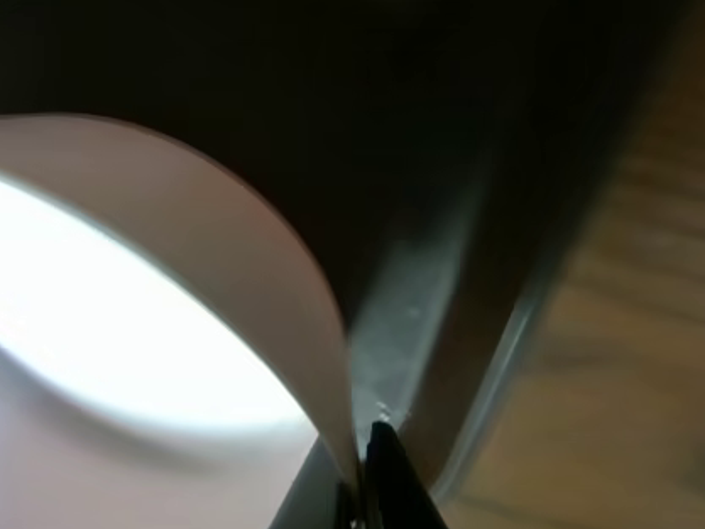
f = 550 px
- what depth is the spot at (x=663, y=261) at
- 11.8 cm
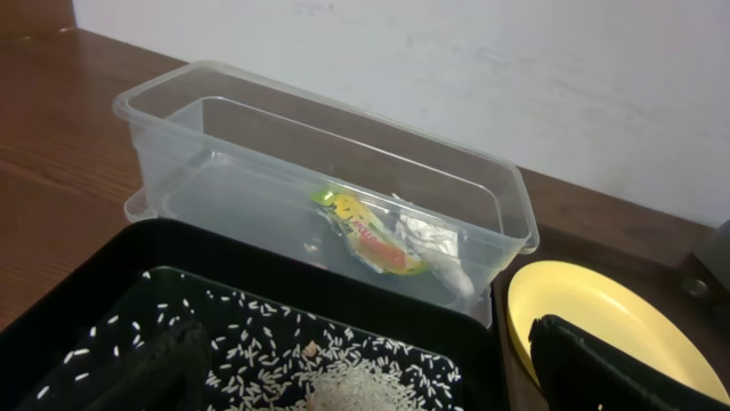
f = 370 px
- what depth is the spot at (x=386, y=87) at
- 57.7 cm
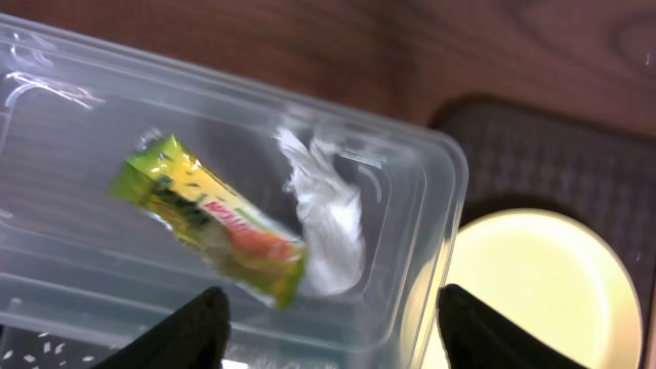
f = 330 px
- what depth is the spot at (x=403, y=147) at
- 25.6 cm
